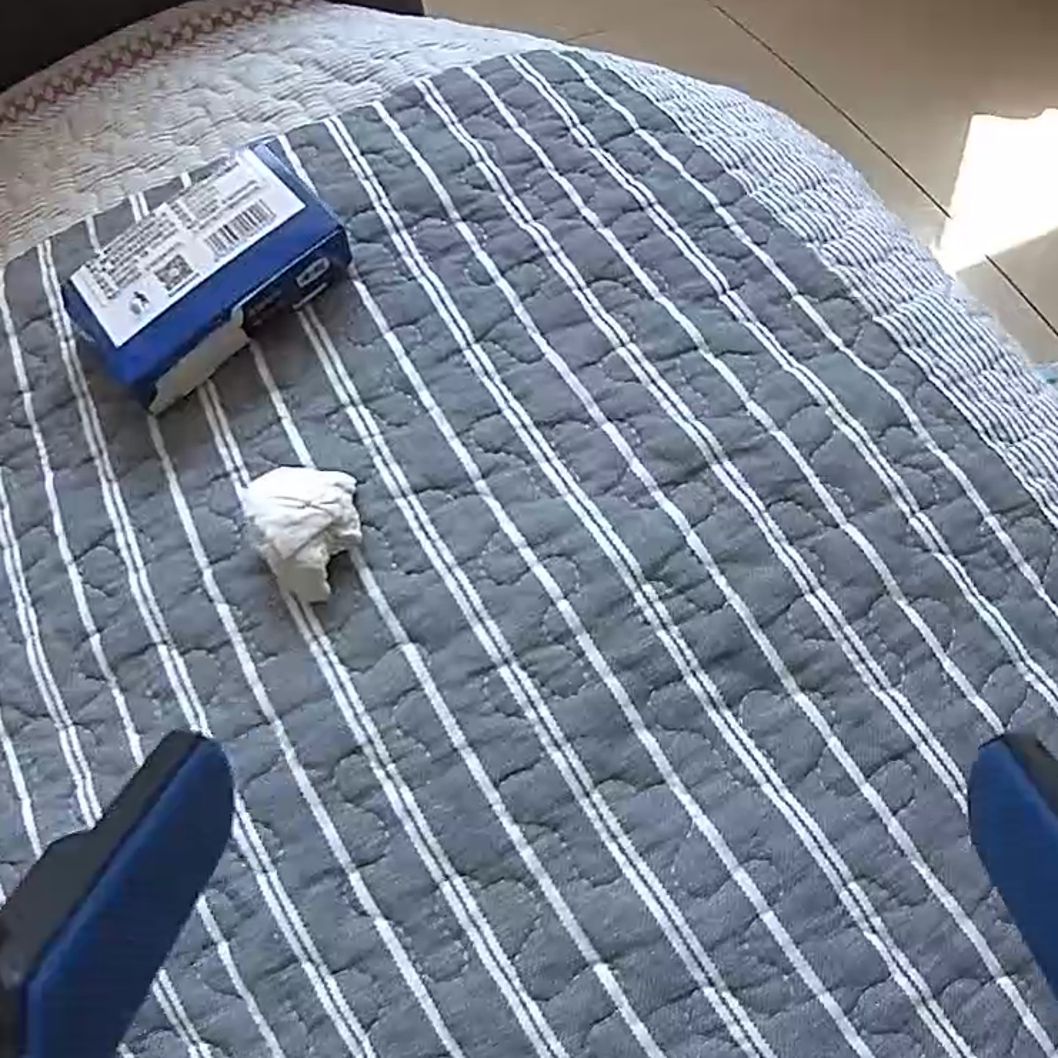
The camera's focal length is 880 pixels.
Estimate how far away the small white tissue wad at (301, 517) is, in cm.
24.9
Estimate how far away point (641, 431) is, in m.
0.270
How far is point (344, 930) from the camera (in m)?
0.200
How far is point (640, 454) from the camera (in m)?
0.266
